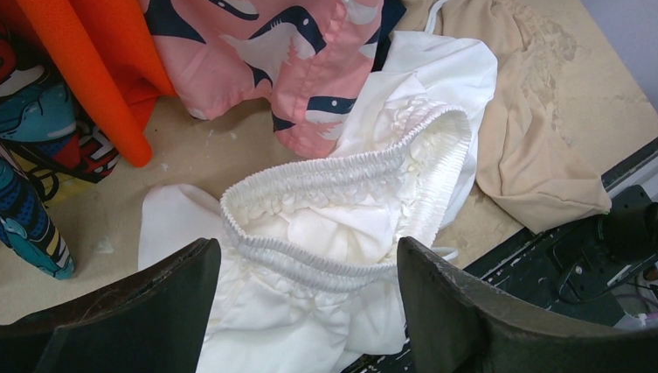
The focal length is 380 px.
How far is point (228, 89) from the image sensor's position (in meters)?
0.33

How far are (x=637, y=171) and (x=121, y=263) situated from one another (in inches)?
26.13

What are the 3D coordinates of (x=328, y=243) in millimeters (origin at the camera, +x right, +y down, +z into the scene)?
(-1, 46, 303)

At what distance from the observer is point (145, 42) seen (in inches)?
9.82

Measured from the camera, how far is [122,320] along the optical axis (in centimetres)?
7.7

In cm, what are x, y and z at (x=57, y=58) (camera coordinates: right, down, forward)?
(-14.5, -6.8, 19.7)

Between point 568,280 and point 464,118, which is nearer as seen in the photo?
point 464,118

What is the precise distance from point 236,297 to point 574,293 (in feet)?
1.27

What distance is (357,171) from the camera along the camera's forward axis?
0.28 m

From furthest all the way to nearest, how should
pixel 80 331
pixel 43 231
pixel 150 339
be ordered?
pixel 43 231, pixel 150 339, pixel 80 331

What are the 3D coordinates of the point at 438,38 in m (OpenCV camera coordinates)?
(0.128, -0.173, 0.436)

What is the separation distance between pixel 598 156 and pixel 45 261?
0.64m

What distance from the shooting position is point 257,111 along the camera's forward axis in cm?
39.1

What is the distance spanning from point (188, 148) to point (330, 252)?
0.567 feet

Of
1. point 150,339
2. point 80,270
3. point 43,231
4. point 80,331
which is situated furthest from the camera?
point 80,270

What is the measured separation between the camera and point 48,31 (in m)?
0.18

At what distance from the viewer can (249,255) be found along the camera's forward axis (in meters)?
0.26

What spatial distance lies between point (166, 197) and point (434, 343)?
25.6 centimetres

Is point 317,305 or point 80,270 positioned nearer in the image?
point 317,305

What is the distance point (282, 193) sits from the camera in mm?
291

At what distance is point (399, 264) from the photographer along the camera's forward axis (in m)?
0.14

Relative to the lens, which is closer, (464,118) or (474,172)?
(464,118)
